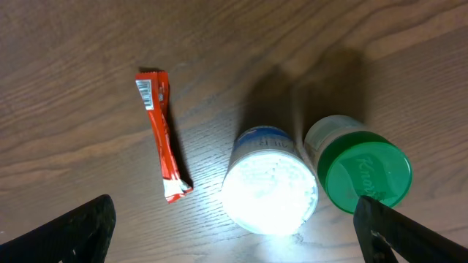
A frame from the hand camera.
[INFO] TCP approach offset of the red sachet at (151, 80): 0.175 metres
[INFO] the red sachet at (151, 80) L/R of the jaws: Left
